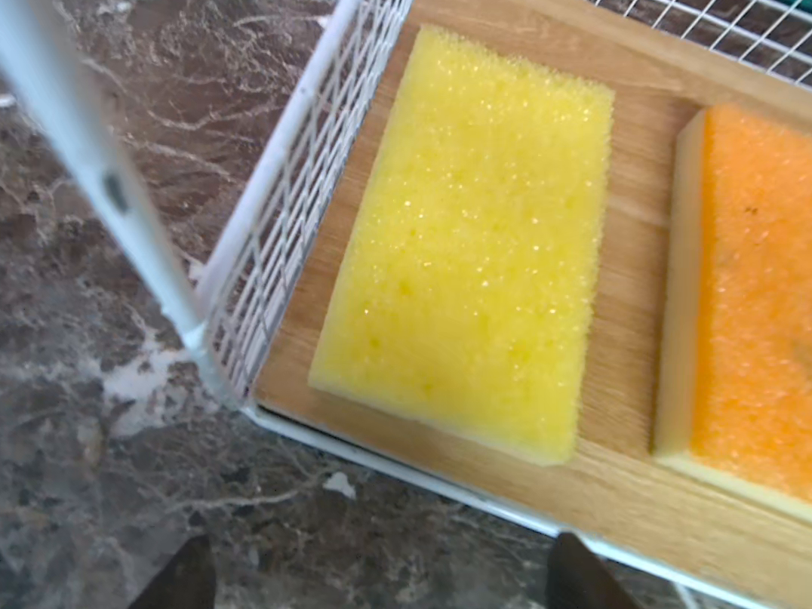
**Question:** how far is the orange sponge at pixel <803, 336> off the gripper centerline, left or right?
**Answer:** 12.8 centimeters right, approximately.

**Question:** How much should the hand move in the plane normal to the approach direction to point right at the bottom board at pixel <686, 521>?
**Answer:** Move the gripper 8.9 centimeters right and 3.6 centimeters down.

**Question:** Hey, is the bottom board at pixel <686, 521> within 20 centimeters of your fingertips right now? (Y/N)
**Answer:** Y.

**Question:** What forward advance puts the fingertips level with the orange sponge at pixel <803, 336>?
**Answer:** 6.3 centimeters or so.

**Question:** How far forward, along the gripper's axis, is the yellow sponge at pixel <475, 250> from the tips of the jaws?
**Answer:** Still 7.2 centimeters.

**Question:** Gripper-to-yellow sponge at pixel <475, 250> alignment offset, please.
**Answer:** Shift it 3.0 centimeters right and 2.7 centimeters up.

